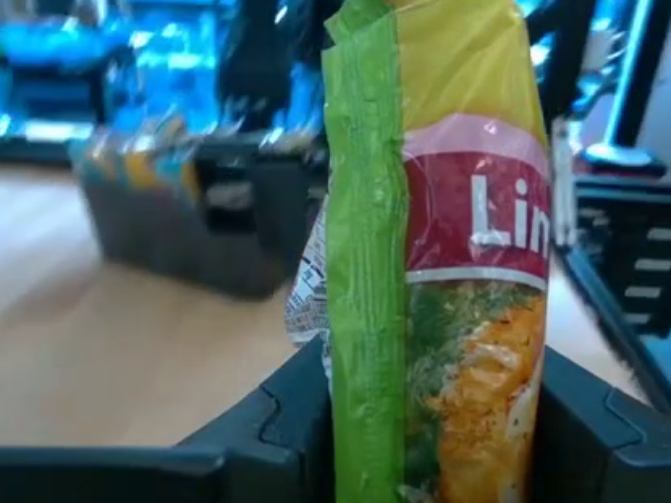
<question>please estimate depth for the yellow-green packet @ x=451, y=261
Give it in cm.</question>
<answer>7.0</answer>
<question>please estimate depth for the point at x=283, y=120
Give it in cm.</question>
<answer>61.1</answer>
<question>please estimate depth for the point at x=146, y=267
Give it in cm.</question>
<answer>47.1</answer>
<question>please estimate depth for the point at x=337, y=245
Give it in cm.</question>
<answer>7.5</answer>
